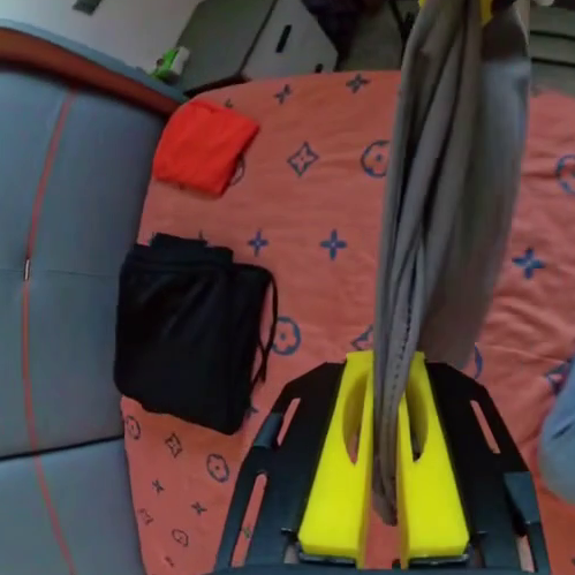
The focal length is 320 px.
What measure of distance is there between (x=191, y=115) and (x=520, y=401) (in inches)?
39.30

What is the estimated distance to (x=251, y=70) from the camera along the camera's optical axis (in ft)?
3.010

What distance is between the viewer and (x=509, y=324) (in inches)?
16.83

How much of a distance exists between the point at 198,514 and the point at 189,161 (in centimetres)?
91.9

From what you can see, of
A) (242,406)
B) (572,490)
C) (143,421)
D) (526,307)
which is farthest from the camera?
(143,421)

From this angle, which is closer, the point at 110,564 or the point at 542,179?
the point at 542,179

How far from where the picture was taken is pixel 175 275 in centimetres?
64.9

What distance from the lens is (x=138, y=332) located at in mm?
683

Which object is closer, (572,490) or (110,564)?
(572,490)

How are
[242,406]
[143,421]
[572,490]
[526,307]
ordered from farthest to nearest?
[143,421] → [242,406] → [526,307] → [572,490]

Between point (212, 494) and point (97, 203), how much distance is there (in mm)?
825

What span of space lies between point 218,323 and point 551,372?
608 millimetres

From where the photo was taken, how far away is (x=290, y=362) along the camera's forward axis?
0.635 metres

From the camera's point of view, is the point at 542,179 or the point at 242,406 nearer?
the point at 542,179

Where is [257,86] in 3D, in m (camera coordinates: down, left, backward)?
(-0.511, 0.099, -0.774)

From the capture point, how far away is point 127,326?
67.5cm

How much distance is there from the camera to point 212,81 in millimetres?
947

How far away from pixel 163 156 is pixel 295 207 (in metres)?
0.463

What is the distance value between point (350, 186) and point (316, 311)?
24.8cm

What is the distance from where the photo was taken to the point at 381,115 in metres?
0.588

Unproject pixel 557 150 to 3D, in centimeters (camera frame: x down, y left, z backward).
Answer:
(-26.3, -43.0, -40.6)

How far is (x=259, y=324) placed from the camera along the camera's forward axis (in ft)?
2.227

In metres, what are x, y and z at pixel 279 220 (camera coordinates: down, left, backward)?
(-0.139, 0.019, -0.685)
